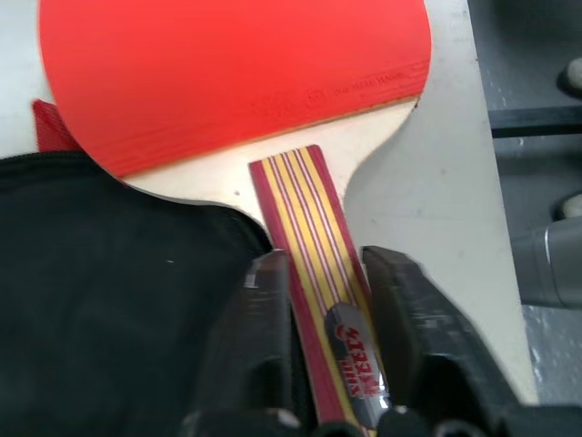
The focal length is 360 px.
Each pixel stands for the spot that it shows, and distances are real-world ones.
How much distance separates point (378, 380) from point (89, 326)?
0.334ft

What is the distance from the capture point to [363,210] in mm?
142

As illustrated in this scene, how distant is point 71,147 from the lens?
5.68 inches

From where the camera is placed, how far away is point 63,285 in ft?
0.431

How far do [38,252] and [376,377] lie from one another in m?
0.129

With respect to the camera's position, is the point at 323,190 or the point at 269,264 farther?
the point at 323,190

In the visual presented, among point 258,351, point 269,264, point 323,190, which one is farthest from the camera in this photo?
point 323,190

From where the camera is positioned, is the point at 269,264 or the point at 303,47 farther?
the point at 303,47

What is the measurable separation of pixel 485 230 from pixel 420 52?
74 mm

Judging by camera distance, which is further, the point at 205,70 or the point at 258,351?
the point at 205,70

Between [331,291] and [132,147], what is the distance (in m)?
0.086

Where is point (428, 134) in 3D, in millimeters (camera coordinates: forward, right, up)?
(147, 56, 36)

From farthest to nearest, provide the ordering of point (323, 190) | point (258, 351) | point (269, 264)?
point (323, 190) > point (269, 264) > point (258, 351)

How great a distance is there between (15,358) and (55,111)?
9.9 centimetres

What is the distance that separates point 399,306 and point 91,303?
0.112 meters

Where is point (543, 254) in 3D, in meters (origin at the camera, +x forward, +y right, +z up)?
(0.335, 0.239, -0.032)

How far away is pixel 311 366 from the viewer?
0.341 feet

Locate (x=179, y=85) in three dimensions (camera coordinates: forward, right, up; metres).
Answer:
(0.133, -0.042, 0.051)

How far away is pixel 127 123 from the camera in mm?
130

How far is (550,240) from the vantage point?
0.334 m

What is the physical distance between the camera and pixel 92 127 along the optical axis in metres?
0.129

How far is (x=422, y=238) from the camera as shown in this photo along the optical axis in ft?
0.456

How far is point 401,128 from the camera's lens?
148mm
